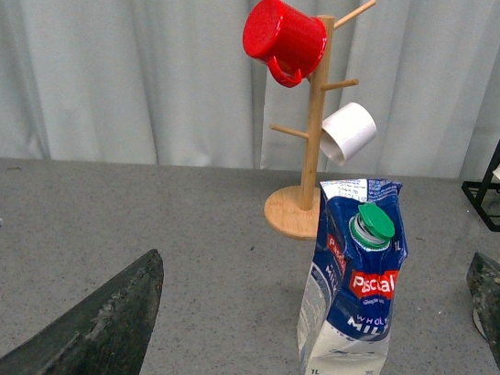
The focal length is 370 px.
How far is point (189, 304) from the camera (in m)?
0.43
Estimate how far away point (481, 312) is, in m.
0.09
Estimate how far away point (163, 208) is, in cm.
58.1
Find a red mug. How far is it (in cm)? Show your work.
Position in the image: (282, 37)
Endpoints: (248, 17), (318, 63)
Size in pixels = sqrt((318 - 248)**2 + (63 - 17)**2) = 84 px
True size ~ 9.2 cm
Depth = focal length * true size / size in pixels = 370 * 9.2 / 84 = 40.5 cm
